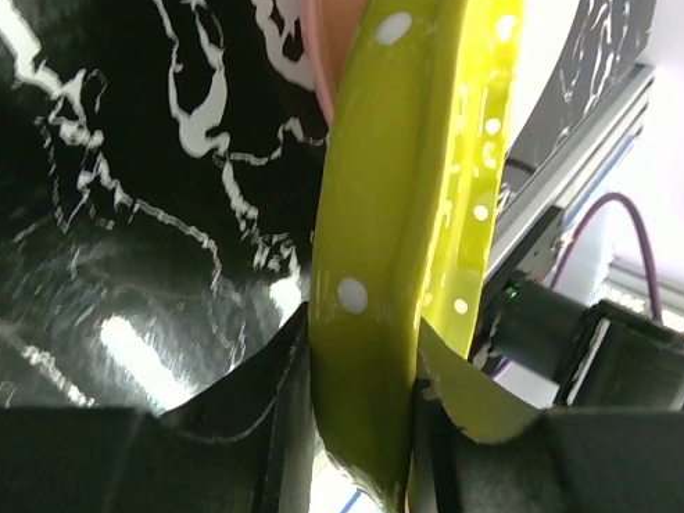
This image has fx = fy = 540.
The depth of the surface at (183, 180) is 16.8 cm.
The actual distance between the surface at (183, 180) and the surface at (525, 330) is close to 28.8 cm.
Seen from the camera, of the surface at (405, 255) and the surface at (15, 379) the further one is the surface at (15, 379).
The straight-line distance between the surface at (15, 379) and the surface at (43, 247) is 3.9 cm.
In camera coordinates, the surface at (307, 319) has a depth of 12.3 cm.
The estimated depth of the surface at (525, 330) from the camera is 38.1 cm.
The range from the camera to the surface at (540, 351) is 37.4 cm.
